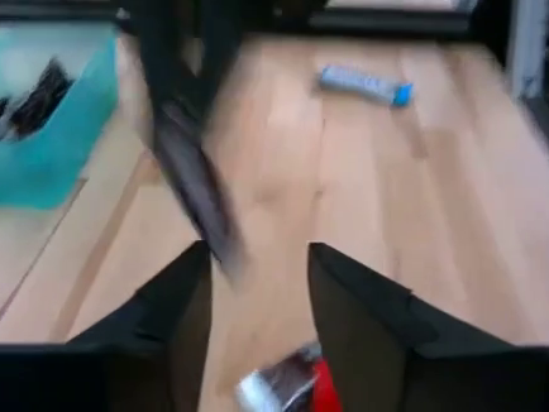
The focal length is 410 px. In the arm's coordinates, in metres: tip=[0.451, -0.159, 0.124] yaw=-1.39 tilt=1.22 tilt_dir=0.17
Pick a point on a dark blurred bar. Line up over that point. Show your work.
Dark blurred bar: at (192, 191)
Going straight down, the gripper lands: below the picture
Gap right in the picture ~ -0.019 m
Gap up in the picture ~ 0.015 m
Picture right, in the arm's axes = (cos(yaw), sin(yaw)) = (cos(-1.39), sin(-1.39)) = (0.180, -0.984)
Picture up, in the arm's axes = (-sin(yaw), cos(yaw)) = (0.984, 0.180)
Move = gap right * picture right + gap up * picture up = -0.019 * (0.180, -0.984) + 0.015 * (0.984, 0.180) = (0.011, 0.021) m
New position = tip + move = (0.451, -0.159) + (0.011, 0.021) = (0.462, -0.138) m
Length of the move = sqrt(0.011**2 + 0.021**2) = 0.024 m
Lined up before the move (within 0.02 m)? 0.024 >= 0.02, so no
